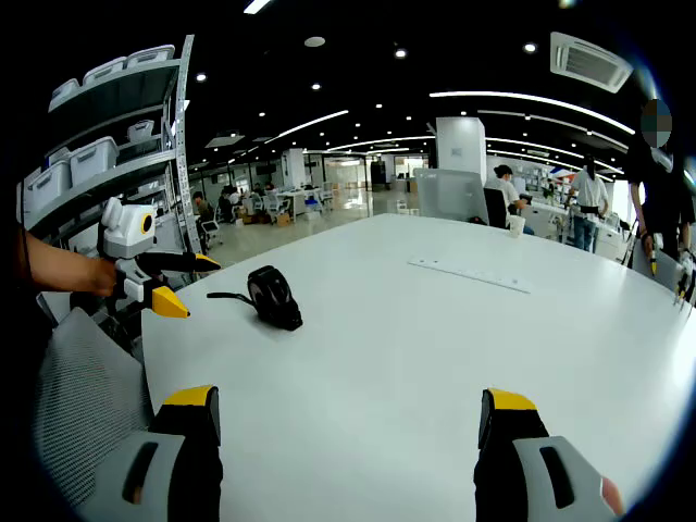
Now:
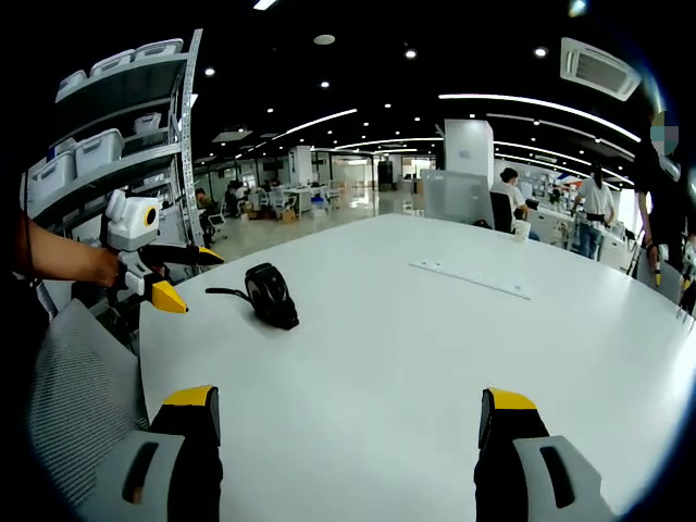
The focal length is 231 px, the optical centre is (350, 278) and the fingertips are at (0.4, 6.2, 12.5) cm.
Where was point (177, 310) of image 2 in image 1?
[179, 315]
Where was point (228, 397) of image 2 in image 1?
[230, 400]
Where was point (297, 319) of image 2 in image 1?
[301, 319]
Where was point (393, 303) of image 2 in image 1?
[394, 301]
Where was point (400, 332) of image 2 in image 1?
[403, 328]
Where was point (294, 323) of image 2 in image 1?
[297, 324]
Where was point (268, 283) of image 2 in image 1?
[271, 285]
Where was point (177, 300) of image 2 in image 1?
[179, 305]
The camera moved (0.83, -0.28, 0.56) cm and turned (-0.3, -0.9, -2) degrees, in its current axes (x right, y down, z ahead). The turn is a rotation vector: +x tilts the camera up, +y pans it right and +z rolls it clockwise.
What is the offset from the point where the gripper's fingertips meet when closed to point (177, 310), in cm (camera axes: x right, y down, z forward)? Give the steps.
In image 1: (179, 315)
Lens distortion: too large to triangulate
Depth ≈ 19.0 cm
Right of the camera ≈ -18.1 cm
Down from the camera ≈ 3.3 cm
Offset = (right, down, depth) − fingertips = (-18.1, 3.3, 19.0) − (0.4, 6.2, 12.5) = (-18.5, -2.9, 6.5) cm
If I closed now, would that point be between the fingertips? no
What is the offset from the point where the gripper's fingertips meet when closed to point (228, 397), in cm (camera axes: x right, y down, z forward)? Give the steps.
In image 1: (230, 400)
Lens distortion: too large to triangulate
Depth ≈ 21.4 cm
Right of the camera ≈ -14.1 cm
Down from the camera ≈ 13.7 cm
Offset = (right, down, depth) − fingertips = (-14.1, 13.7, 21.4) − (0.4, 6.2, 12.5) = (-14.5, 7.5, 8.9) cm
If I closed now, would that point be between the fingertips? no
